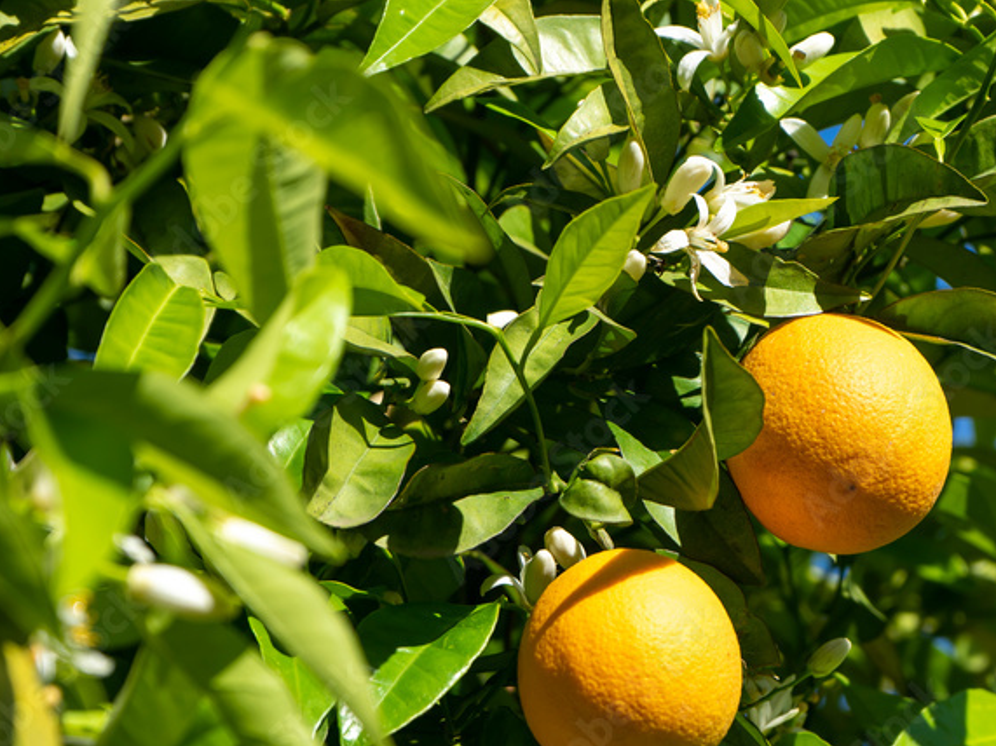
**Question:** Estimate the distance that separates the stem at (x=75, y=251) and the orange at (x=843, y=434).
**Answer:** 26.5 centimetres

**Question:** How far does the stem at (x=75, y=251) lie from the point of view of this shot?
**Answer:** 48.2 centimetres

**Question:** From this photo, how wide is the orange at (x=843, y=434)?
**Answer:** 7.4 centimetres

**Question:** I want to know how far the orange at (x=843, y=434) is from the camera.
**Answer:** 65.6 centimetres

